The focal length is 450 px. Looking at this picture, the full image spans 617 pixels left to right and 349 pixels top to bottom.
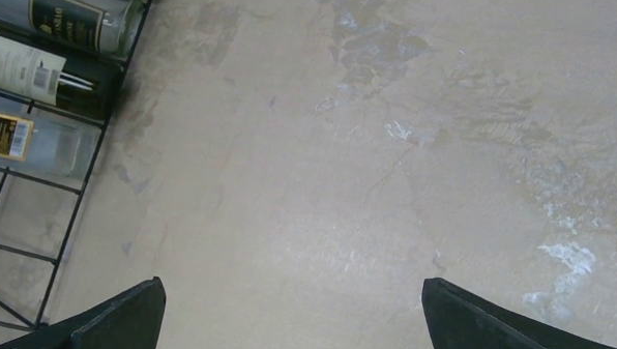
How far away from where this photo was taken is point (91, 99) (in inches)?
20.77

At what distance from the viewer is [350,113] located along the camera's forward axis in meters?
0.414

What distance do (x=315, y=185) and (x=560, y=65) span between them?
21.8 centimetres

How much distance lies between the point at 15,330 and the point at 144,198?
25.5 centimetres

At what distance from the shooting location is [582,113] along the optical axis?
1.067 ft

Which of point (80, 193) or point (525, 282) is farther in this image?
point (80, 193)

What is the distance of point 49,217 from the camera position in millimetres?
585

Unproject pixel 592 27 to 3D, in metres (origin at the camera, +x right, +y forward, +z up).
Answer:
(0.213, 0.337, 0.110)

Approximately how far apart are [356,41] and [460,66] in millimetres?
104

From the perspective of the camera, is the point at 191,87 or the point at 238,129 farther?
the point at 191,87

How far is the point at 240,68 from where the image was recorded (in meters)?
0.494

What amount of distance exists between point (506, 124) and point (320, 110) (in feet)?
0.544

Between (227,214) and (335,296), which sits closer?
(335,296)

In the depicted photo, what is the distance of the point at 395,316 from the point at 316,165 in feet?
0.490

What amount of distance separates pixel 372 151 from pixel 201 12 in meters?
0.304

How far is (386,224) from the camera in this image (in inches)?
14.62

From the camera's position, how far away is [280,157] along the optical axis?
0.439 meters

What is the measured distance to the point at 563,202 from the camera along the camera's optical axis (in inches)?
12.42

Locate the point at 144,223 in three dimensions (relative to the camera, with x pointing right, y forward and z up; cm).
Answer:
(-18.5, 50.1, -5.5)

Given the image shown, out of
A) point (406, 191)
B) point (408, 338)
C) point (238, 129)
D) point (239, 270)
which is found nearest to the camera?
point (408, 338)

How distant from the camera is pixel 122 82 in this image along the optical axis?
1.846 feet

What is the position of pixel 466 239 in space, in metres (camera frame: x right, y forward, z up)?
(0.118, 0.339, -0.049)

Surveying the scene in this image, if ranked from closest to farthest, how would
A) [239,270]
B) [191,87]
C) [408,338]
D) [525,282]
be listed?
[525,282], [408,338], [239,270], [191,87]
